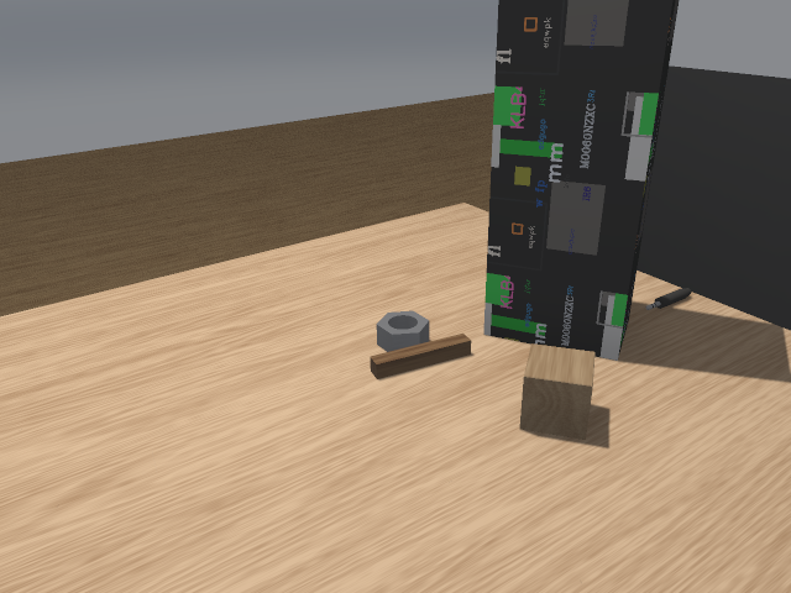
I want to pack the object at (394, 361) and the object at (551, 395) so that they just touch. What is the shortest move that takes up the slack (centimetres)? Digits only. 6
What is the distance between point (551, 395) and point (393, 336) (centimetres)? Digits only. 12
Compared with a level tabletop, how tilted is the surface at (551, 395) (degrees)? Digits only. 90
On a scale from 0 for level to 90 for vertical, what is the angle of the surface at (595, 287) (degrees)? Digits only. 90
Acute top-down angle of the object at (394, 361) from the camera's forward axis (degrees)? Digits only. 67
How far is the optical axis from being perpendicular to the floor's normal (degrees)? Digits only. 26
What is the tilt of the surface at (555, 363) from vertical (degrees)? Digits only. 90
